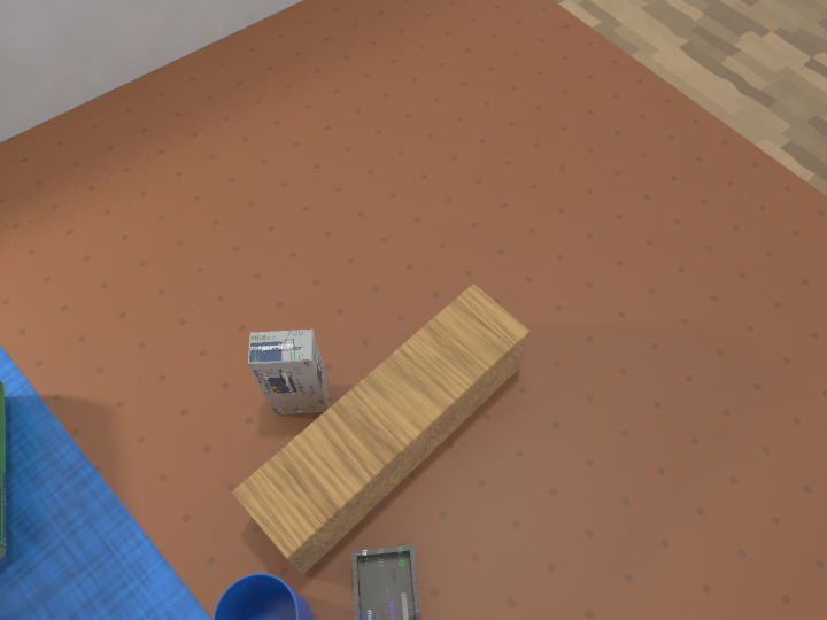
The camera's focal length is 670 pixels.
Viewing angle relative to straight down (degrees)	30°
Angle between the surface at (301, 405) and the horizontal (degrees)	90°
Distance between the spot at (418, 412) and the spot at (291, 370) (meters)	0.09 meters
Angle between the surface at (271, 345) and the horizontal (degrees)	0°
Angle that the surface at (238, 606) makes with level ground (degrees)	90°
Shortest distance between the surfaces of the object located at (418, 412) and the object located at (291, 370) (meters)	0.02 meters
